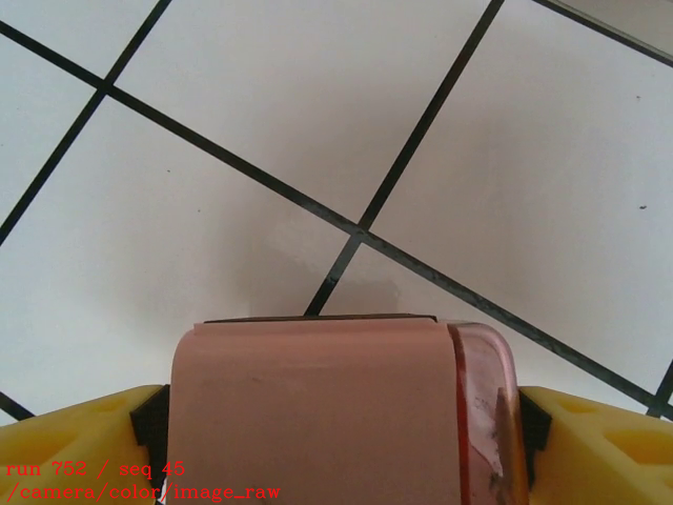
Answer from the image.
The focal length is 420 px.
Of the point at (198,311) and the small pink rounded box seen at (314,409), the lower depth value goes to the small pink rounded box seen at (314,409).
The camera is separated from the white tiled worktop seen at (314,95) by 13.5 cm.
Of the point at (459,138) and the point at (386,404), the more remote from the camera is the point at (459,138).
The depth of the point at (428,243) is 12.7 cm.
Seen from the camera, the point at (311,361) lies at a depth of 7.1 cm.
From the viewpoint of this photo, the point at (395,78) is 13.5 cm away.
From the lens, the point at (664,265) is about 12.3 cm away.
